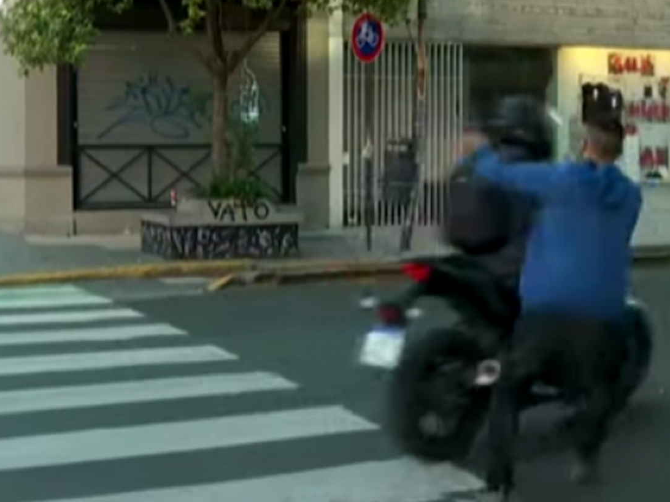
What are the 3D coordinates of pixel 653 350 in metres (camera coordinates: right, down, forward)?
(2.48, 0.77, 11.72)

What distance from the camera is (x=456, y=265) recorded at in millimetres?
8062

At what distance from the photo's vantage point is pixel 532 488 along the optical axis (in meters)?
7.70

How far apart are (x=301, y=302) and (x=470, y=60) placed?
11320 millimetres

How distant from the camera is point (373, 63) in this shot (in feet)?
80.0

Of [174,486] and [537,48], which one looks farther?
[537,48]

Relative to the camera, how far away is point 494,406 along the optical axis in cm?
714

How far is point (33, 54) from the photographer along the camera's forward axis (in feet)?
62.0

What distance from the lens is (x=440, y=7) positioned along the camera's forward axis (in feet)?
81.7

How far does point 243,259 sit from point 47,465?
11.1m

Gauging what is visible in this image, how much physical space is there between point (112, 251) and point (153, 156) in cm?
330

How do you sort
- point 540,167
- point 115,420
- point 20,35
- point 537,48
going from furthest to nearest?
1. point 537,48
2. point 20,35
3. point 115,420
4. point 540,167

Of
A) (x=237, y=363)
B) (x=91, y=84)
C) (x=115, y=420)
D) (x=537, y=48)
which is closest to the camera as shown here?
(x=115, y=420)

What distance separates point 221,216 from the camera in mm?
19329

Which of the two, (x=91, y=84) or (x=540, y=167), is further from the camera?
(x=91, y=84)

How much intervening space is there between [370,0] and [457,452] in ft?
38.6

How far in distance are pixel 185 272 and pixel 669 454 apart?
10.4 meters

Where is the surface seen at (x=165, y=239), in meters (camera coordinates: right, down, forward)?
(-2.19, -0.14, 19.38)

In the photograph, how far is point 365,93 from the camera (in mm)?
24440

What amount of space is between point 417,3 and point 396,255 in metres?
4.96

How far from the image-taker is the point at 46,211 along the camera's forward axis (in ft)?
72.2

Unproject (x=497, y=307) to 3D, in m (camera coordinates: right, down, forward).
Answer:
(0.86, 0.30, 7.96)

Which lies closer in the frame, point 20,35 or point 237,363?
point 237,363
